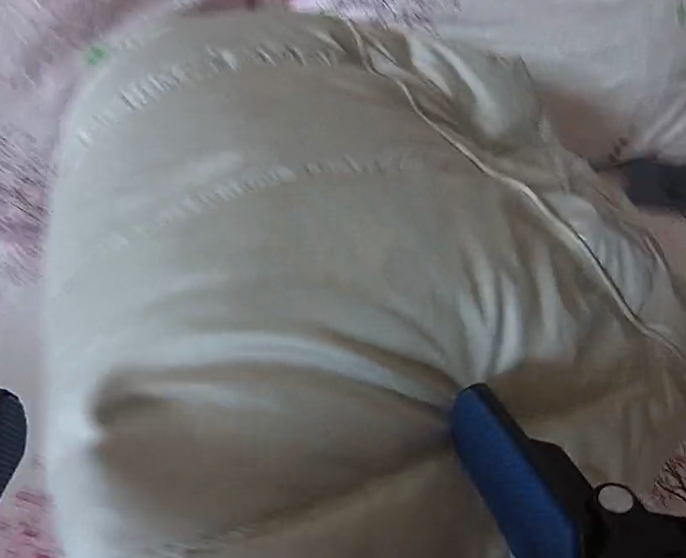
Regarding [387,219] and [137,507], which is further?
[387,219]

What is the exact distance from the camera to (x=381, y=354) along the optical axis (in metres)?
0.110

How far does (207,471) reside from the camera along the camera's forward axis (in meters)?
0.089

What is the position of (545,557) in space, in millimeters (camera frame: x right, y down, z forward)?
(36, 46, 73)

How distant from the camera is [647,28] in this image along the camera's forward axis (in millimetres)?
387

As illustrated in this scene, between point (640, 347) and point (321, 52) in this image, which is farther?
point (321, 52)

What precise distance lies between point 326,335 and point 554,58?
395mm

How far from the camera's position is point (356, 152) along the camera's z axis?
155 mm

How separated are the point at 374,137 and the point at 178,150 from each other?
0.211 ft

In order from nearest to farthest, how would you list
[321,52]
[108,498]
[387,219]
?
[108,498]
[387,219]
[321,52]

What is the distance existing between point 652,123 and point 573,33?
0.520 feet

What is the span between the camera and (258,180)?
0.143 metres

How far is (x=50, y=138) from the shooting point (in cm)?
30.0

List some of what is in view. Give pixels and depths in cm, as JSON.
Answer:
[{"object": "folded puffer jacket", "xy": [311, 308], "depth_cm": 11.3}]

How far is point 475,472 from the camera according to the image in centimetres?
10.2

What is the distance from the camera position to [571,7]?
1.225ft

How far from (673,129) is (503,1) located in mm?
280

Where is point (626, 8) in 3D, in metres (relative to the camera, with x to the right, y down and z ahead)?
(0.276, -0.237, 0.376)
